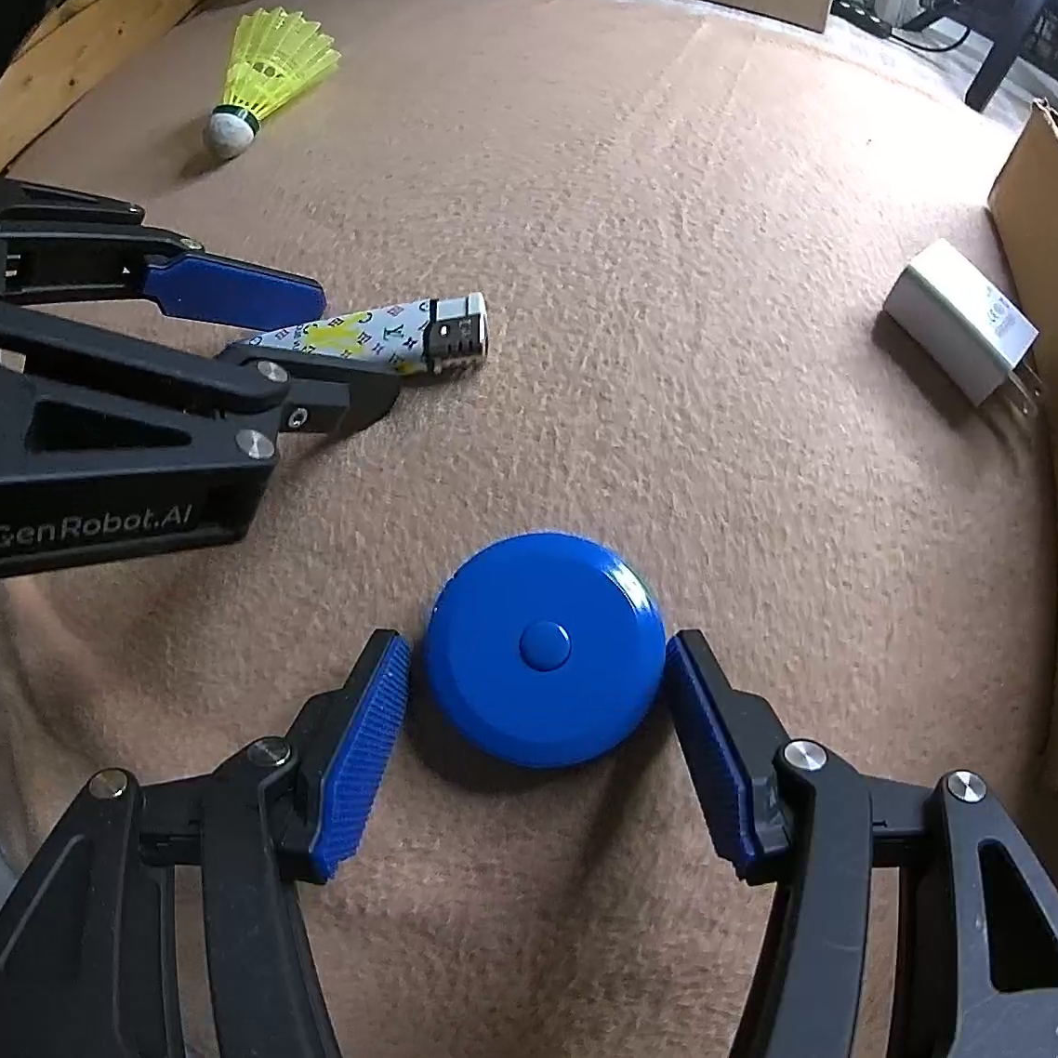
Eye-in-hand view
[request] Relative to the round blue disc, which way is the charger in the photo: right or left?
[reply] Right.
[request] Do you think the round blue disc is too wide for the gripper fingers if they open to 6 cm? Answer yes or no.
[reply] No.
[request] With the charger as the fixed target, is the round blue disc moved down or up in the image?
[reply] Up.
